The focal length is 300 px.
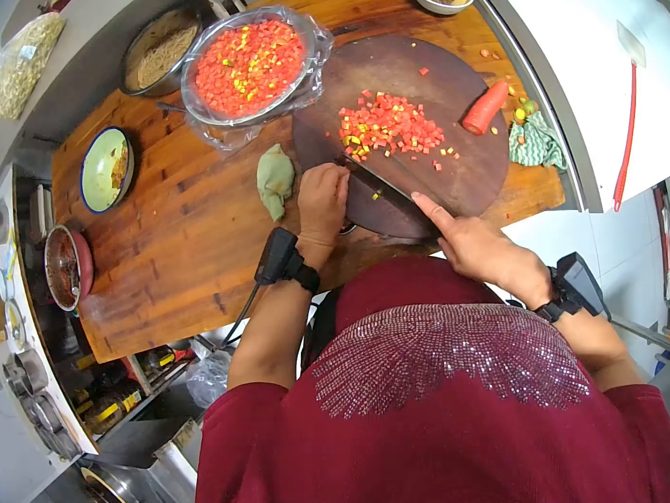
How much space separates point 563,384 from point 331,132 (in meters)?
0.426

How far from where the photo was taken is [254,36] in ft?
1.237

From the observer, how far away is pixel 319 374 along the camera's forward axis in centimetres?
19.6

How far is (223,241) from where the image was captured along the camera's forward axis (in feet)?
1.639

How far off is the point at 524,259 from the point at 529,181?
0.266 m

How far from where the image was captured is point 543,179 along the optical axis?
1.423 ft

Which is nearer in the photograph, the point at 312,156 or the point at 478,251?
the point at 478,251

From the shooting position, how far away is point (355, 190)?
0.435 meters

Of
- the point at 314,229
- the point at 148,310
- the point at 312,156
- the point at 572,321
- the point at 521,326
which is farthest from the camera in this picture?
the point at 148,310

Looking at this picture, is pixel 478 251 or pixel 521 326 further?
pixel 478 251

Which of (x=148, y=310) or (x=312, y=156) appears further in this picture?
(x=148, y=310)

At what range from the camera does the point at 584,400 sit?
0.409 ft

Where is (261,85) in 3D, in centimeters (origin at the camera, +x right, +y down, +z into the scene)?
(-11.8, -25.7, 39.6)

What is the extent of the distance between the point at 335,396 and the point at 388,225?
29.8cm

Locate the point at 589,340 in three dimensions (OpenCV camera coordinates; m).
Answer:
(0.270, 0.094, 0.215)

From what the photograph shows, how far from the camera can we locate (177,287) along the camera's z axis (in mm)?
518

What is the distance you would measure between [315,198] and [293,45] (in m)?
0.266

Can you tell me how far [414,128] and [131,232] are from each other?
1.904 ft

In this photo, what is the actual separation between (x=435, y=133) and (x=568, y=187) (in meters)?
0.312

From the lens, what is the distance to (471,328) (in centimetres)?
19.2

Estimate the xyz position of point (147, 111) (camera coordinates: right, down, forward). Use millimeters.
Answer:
(-416, -306, 494)

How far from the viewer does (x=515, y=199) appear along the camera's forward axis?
1.461 ft

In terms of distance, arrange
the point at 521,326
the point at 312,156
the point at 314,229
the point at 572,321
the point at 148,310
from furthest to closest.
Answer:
the point at 148,310 > the point at 312,156 > the point at 314,229 > the point at 572,321 > the point at 521,326
